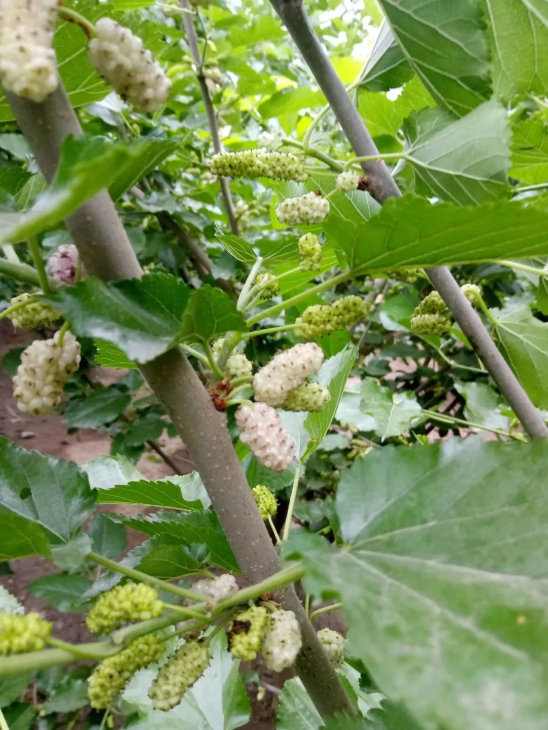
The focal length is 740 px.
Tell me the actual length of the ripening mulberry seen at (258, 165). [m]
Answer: roughly 0.03 m
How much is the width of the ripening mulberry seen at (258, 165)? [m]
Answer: roughly 0.01 m
